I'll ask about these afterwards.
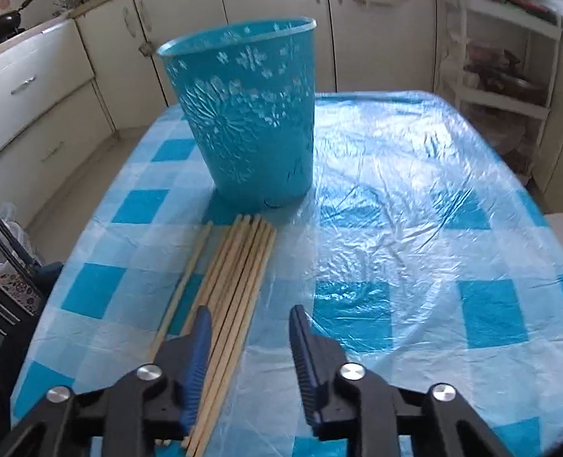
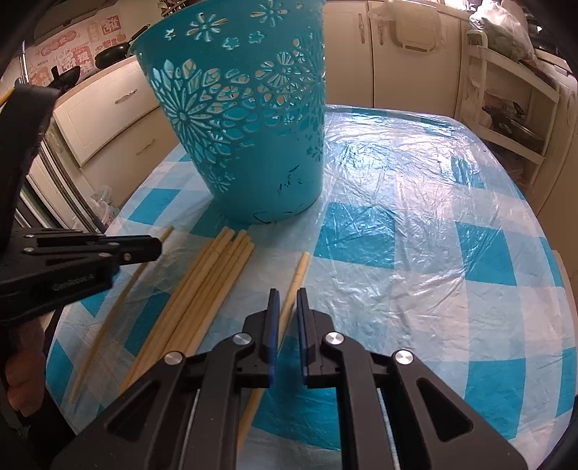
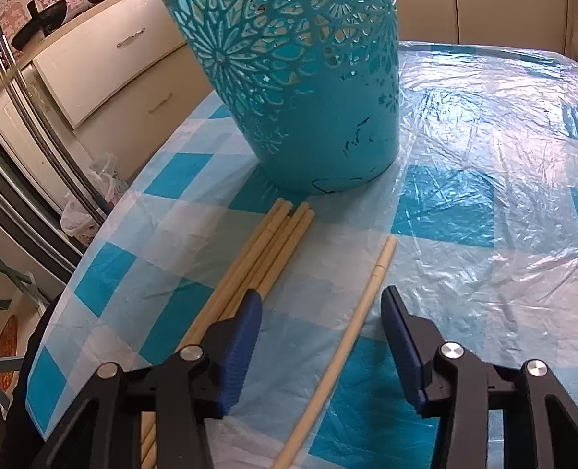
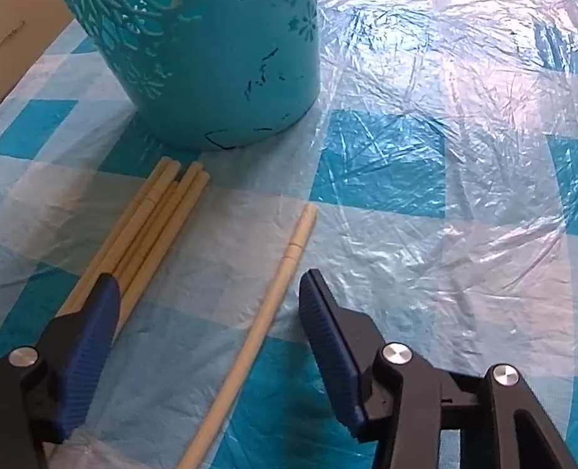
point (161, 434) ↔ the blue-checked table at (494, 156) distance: 16.7 cm.
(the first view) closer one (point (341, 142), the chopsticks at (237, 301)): The chopsticks at (237, 301).
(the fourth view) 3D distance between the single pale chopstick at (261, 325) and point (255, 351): 0.9 cm.
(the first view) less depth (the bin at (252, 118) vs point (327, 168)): The bin at (252, 118).
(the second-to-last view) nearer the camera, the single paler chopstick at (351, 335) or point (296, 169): The single paler chopstick at (351, 335).
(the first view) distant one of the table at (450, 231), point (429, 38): Point (429, 38).
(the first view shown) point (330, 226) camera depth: 26.1 cm.
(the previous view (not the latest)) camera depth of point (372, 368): 10.7 cm.
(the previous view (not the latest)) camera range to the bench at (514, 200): 12.8 cm.
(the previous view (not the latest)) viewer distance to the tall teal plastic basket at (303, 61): 10.8 cm.
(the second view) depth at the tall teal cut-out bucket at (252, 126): 10.7 cm.
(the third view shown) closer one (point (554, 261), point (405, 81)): Point (554, 261).
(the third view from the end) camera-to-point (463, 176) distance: 17.4 cm.
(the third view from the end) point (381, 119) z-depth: 26.6 cm.
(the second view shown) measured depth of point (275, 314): 9.8 cm.
